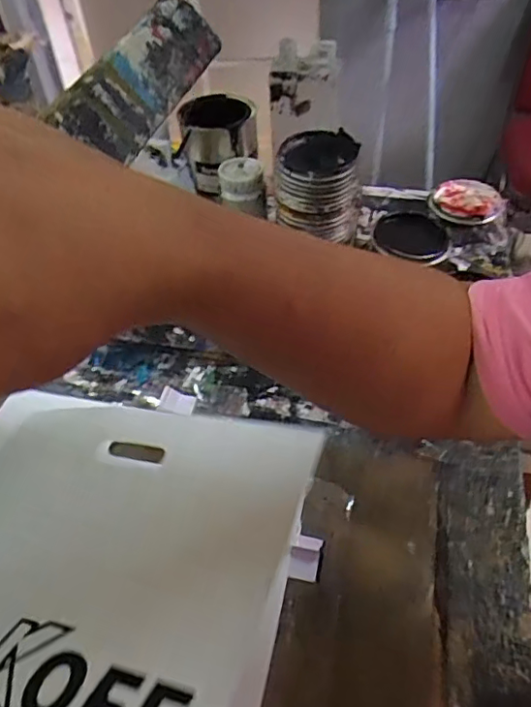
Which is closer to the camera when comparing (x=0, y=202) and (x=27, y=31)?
(x=0, y=202)

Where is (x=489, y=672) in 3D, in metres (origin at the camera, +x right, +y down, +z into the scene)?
(0.173, 0.247, 0.434)

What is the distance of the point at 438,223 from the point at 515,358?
0.573 meters

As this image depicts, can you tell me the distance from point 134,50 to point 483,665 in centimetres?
48.1

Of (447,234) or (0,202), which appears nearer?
(0,202)

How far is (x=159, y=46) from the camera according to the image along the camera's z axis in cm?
27.6

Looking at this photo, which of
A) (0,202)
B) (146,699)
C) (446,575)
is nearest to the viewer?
(0,202)

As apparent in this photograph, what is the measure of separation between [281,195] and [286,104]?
12.8 centimetres

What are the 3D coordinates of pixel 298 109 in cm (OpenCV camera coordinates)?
(4.5, -32.6, 75.1)

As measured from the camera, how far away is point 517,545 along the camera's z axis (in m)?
0.503

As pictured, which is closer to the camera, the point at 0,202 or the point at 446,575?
the point at 0,202

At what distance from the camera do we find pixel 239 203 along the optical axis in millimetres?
761

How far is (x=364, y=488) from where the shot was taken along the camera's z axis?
55.2 cm

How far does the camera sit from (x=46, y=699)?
0.370 metres

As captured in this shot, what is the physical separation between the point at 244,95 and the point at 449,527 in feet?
2.048

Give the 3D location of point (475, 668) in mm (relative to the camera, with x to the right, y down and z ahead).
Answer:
(163, 245, 436)

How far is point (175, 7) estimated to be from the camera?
294mm

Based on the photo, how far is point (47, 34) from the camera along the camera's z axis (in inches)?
75.66

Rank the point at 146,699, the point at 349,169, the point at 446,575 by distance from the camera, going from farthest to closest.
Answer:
the point at 349,169 > the point at 446,575 > the point at 146,699

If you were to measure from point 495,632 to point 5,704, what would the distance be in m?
0.370

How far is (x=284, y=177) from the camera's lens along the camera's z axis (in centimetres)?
69.9

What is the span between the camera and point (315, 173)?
688 millimetres

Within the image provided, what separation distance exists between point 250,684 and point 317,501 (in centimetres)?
17.0
